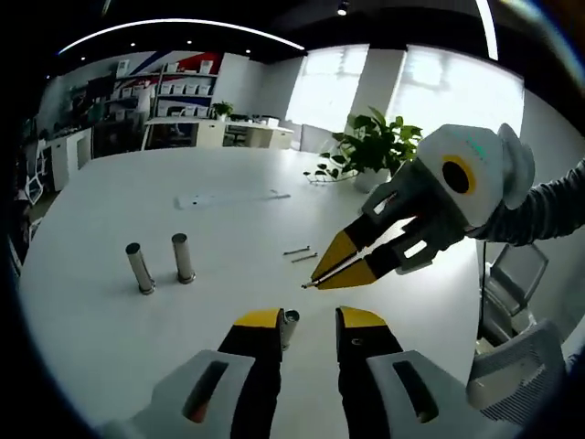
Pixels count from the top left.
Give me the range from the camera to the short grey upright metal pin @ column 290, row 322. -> Close to 0.146 m.
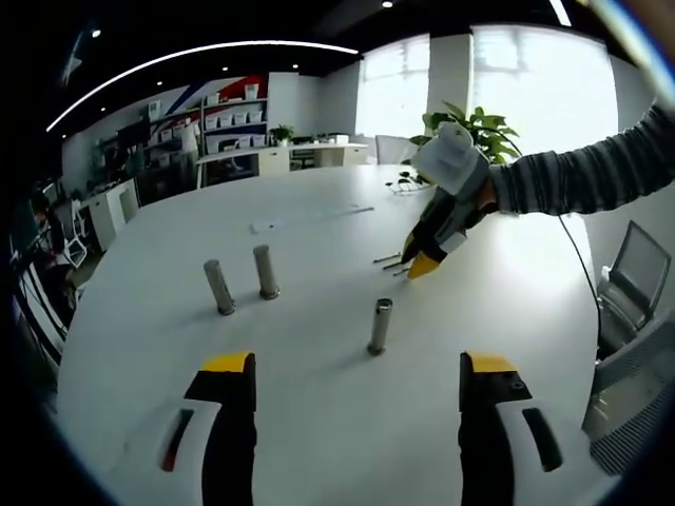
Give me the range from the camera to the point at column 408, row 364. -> Close to 0.191 m.
